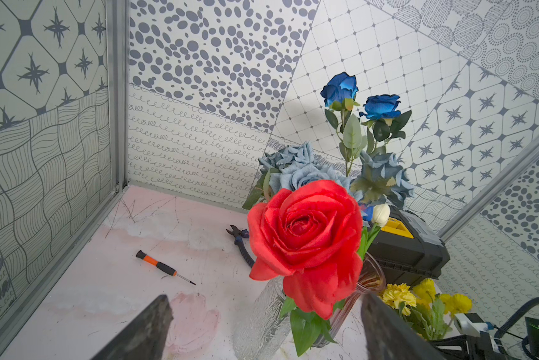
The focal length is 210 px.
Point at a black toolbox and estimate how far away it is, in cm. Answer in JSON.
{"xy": [412, 259], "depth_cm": 61.1}
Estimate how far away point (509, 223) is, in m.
0.698
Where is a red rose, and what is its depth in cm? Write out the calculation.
Pixel: (305, 229)
Endpoints: (252, 249), (356, 249)
Size in pixels = 356 - 252 = 104 px
Real size: about 6.8 cm
Depth = focal length * real size / size in pixels = 210 * 6.8 / 104 = 13.7 cm
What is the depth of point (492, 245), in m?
0.726
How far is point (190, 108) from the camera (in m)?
0.568
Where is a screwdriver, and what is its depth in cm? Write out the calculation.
Pixel: (142, 255)
Endpoints: (137, 253), (195, 284)
Size in pixels = sqrt((195 - 137)^2 + (284 - 253)^2) = 66 px
Real size: about 14.4 cm
Depth = focal length * real size / size in pixels = 210 * 14.4 / 66 = 45.8 cm
